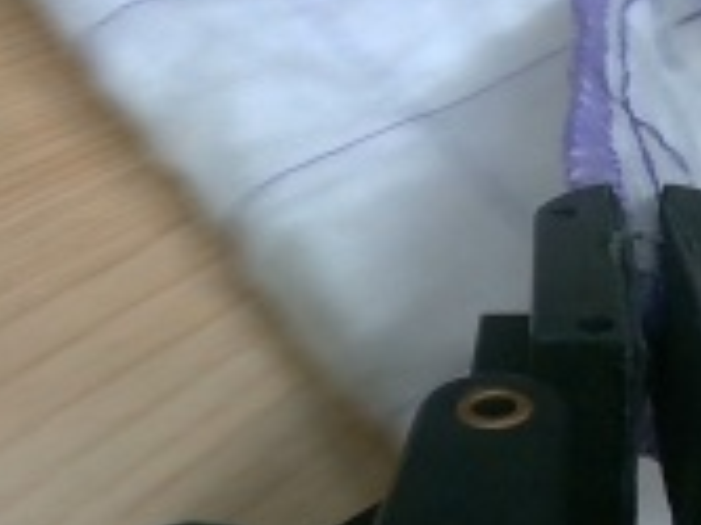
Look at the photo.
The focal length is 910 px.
camera depth of the spot at [430, 480] = 2.5 inches.
3D distance between the spot at [52, 170] and the spot at [266, 443] = 2.6 inches.
depth reading for the spot at [10, 430] = 6.0 inches.
